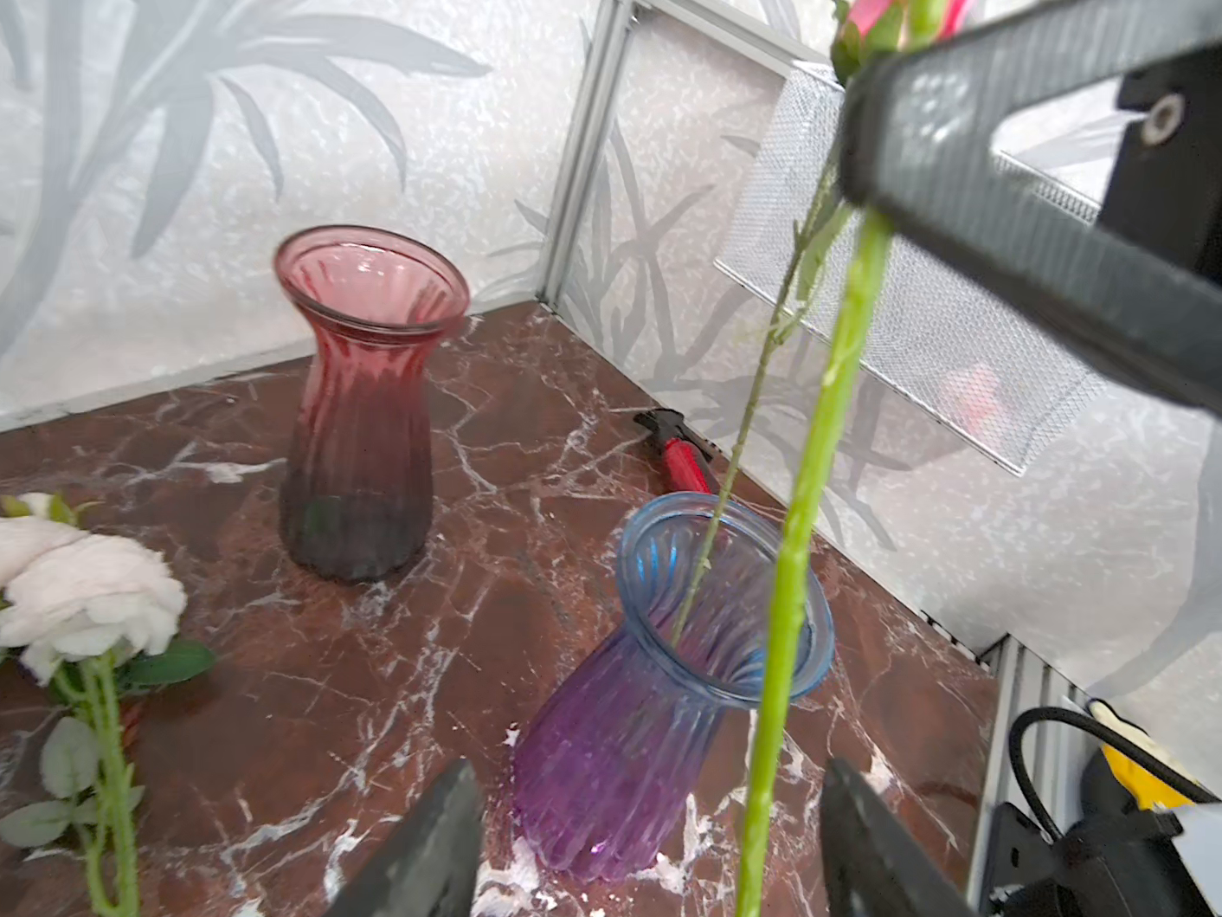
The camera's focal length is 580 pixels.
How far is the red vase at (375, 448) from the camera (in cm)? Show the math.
Physical size ~ 22.1 cm
Edges: (370, 228), (378, 576)
Size in pixels = sqrt((378 - 370)**2 + (576 - 228)**2) = 348 px
Distance from the camera = focal length * physical size / size in pixels = 580 * 22.1 / 348 = 36.8 cm
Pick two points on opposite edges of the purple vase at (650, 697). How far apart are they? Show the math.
Physical size ~ 22.5 cm
Edges: (564, 869), (746, 508)
Size in pixels = sqrt((746 - 564)**2 + (869 - 508)**2) = 404 px
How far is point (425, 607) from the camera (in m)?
0.435
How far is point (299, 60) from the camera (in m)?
0.464
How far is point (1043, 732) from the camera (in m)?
0.568
